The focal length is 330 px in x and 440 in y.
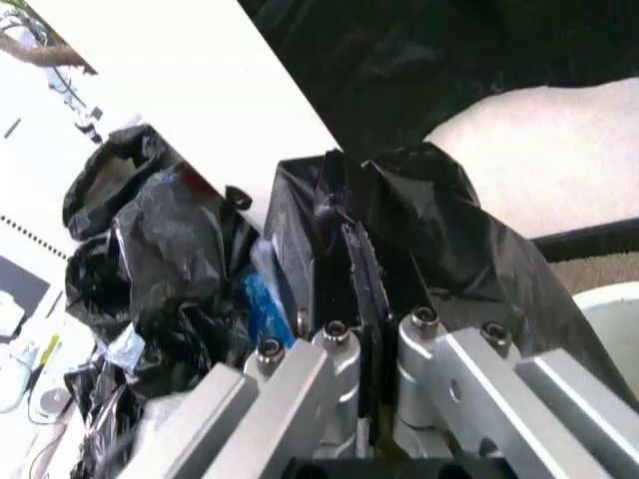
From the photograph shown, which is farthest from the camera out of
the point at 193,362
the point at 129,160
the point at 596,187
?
the point at 129,160

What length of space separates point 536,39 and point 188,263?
0.595 meters

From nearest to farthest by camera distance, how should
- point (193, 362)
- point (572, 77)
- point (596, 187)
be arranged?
point (572, 77) < point (596, 187) < point (193, 362)

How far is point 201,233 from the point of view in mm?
671

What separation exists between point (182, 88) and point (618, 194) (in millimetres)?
661

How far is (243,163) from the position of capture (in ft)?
2.084

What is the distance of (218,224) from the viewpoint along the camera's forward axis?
0.700 meters

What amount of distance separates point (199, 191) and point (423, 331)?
687mm

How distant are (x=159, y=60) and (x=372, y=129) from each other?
0.359m

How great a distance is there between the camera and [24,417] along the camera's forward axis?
1.867 m

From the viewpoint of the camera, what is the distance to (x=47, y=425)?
74.98 inches

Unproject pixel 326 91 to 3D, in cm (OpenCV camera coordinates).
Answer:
(1.1, -12.8, 36.7)

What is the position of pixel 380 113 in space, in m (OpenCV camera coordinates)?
(0.077, -0.117, 0.393)

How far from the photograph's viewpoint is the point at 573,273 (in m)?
0.533

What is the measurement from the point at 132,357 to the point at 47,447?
1968mm

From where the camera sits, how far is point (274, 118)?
1.741 ft

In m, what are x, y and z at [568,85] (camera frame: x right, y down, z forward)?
(0.259, -0.121, 0.332)

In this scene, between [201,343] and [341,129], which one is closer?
[341,129]

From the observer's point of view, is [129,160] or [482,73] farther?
[129,160]

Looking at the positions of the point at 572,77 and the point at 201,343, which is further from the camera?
the point at 201,343

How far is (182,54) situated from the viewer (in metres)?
0.494

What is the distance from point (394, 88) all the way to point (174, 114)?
0.418 meters

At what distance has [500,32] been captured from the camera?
1.057 feet
